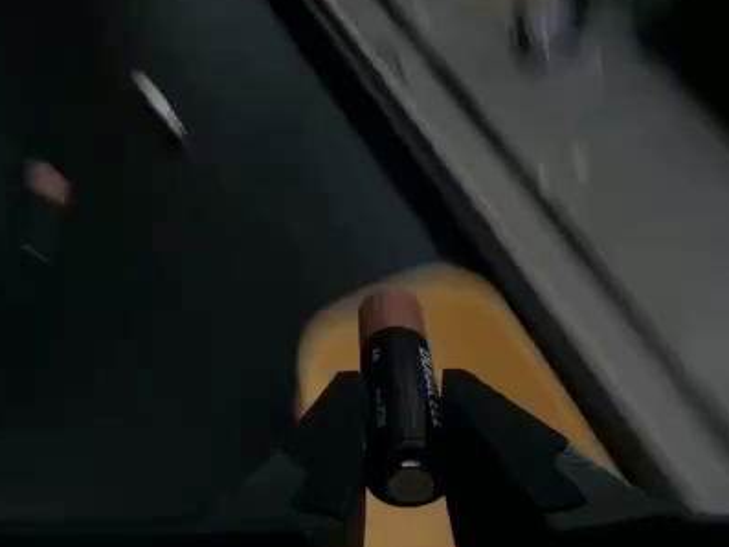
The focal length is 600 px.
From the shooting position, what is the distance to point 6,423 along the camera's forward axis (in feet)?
0.794

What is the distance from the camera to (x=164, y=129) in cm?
34.2

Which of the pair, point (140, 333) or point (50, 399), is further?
point (140, 333)

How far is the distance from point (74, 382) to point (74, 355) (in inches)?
0.52

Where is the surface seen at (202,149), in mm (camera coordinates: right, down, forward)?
(-94, -72, 343)

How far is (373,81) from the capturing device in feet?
1.286

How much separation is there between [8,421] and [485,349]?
21.6cm

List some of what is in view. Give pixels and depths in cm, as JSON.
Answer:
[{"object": "dark battery", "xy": [397, 408], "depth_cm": 9.1}]

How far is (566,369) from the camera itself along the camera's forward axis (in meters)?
0.338

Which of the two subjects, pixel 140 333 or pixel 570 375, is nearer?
pixel 140 333

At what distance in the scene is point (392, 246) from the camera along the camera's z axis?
0.353 m

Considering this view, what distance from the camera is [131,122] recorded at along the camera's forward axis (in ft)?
1.106

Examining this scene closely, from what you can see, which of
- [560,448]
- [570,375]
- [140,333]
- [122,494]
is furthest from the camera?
[570,375]

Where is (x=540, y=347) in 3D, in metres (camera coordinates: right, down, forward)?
(0.100, 0.043, 0.344)

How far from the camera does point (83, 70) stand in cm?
34.4

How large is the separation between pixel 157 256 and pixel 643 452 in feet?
0.919

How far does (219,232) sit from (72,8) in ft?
0.596

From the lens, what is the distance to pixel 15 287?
0.887 feet
